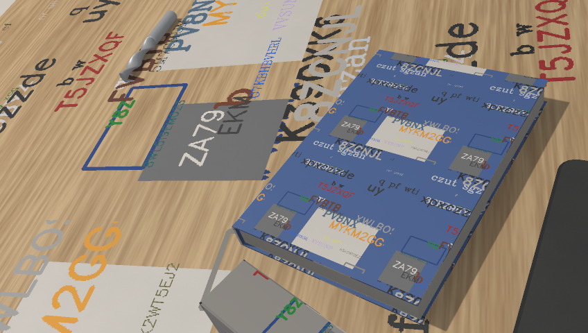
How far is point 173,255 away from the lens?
0.376m

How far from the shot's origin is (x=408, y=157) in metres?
0.358

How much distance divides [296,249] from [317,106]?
142mm

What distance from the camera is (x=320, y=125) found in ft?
1.304

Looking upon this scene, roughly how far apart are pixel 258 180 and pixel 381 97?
3.83 inches

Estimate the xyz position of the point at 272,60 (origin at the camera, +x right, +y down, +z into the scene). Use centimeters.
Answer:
(-1.8, -8.6, 49.7)

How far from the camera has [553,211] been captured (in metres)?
0.319

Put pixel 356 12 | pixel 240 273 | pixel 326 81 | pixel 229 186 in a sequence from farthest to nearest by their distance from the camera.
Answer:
pixel 356 12
pixel 326 81
pixel 229 186
pixel 240 273

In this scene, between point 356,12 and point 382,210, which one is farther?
point 356,12

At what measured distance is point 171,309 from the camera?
1.142ft

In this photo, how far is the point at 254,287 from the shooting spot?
26.0 cm

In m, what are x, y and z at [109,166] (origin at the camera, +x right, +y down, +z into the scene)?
(-0.137, 0.000, 0.453)

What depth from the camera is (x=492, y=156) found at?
34.3 centimetres

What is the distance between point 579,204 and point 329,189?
13.4cm

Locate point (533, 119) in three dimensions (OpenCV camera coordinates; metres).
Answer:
(0.148, -0.029, 0.377)

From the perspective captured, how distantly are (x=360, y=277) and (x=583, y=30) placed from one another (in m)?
0.254

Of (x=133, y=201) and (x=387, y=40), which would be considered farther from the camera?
(x=387, y=40)

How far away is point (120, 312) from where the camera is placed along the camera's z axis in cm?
35.5

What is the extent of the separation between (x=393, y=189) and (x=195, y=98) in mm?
208

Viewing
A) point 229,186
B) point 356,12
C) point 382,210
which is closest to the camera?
point 382,210

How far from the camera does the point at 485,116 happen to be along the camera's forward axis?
1.201ft

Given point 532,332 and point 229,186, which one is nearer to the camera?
point 532,332

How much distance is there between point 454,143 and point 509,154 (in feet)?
0.107
